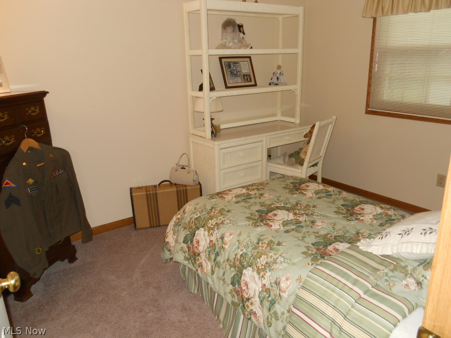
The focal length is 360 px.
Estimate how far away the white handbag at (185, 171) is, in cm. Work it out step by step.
Edges: (184, 152), (184, 185)
Real size: about 30.7 cm
Size in the image = 185 - 152 = 33 px
Depth = focal length * real size / size in the image = 360 * 30.7 / 33 = 334.9 cm
